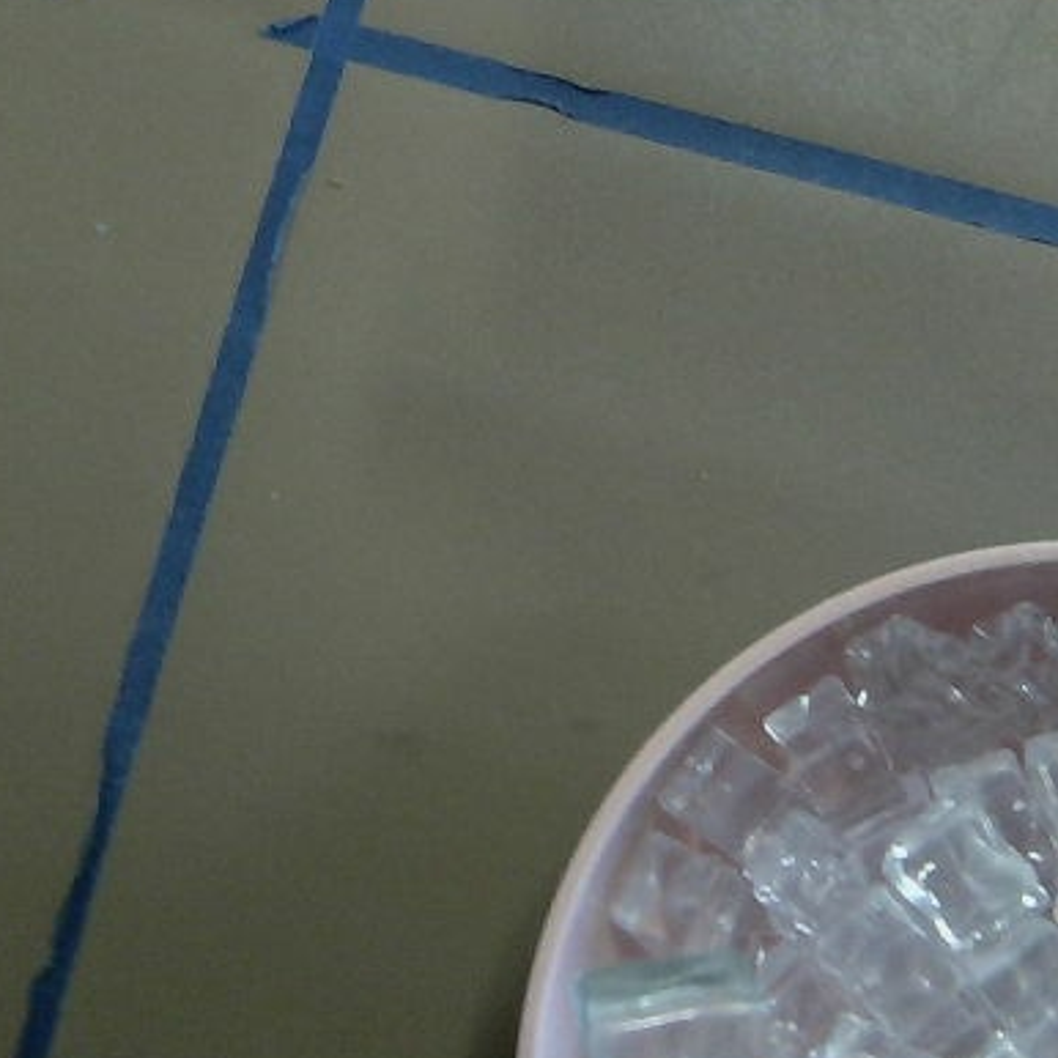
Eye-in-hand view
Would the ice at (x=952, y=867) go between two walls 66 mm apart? Yep.
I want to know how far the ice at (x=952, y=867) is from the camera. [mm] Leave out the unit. 261
